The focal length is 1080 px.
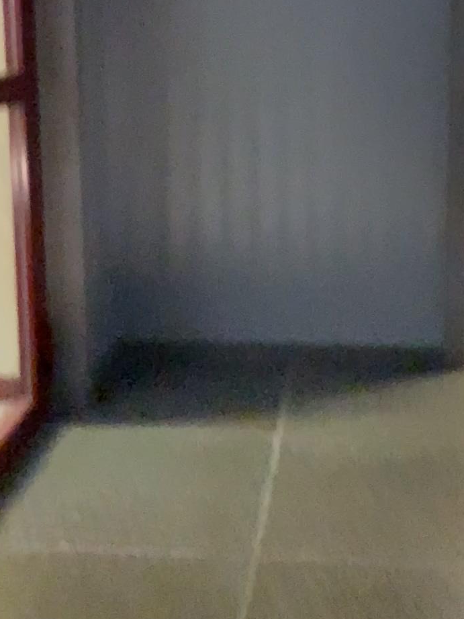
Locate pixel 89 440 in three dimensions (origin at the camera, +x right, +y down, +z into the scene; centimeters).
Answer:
(-41, 38, 323)

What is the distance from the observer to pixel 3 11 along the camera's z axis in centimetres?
315

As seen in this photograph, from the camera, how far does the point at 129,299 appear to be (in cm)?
396

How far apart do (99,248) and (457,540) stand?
5.88 feet

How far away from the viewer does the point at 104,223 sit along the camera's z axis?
12.8ft

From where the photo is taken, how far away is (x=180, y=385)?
12.0 feet

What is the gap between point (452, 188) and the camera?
12.1 ft

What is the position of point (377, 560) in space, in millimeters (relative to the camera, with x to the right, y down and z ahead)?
(335, 575, 2590)

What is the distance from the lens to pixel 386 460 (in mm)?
3093

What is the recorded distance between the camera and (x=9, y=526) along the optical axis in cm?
276

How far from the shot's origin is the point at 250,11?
141 inches

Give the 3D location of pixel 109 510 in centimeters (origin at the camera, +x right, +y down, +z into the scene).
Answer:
(-31, 50, 283)

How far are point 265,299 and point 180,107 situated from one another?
75 centimetres

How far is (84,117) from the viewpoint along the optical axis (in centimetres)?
376
